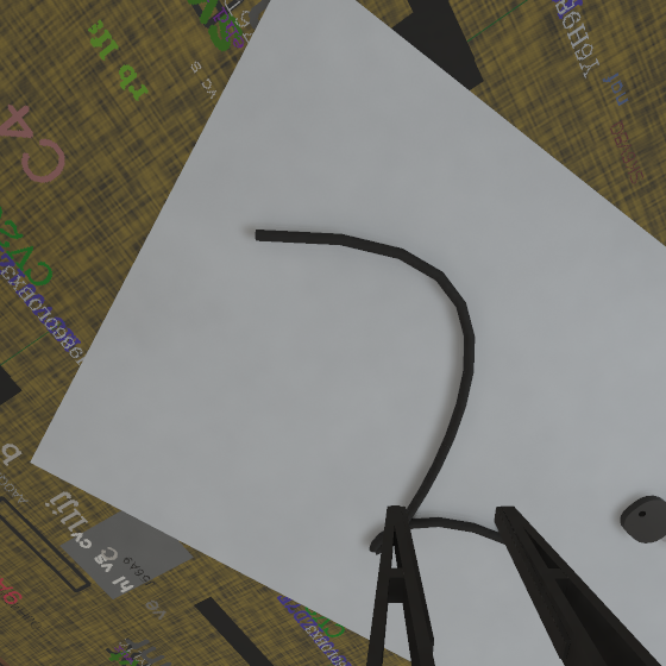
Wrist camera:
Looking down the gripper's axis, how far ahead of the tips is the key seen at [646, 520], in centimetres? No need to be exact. 9 cm
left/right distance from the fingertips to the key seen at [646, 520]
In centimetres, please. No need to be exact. Right 14 cm
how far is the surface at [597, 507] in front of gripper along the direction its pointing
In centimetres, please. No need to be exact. 10 cm
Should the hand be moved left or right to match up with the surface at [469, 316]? Right
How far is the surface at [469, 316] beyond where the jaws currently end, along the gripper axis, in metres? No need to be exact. 0.10 m
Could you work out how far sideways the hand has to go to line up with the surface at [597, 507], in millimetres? Right 115 mm
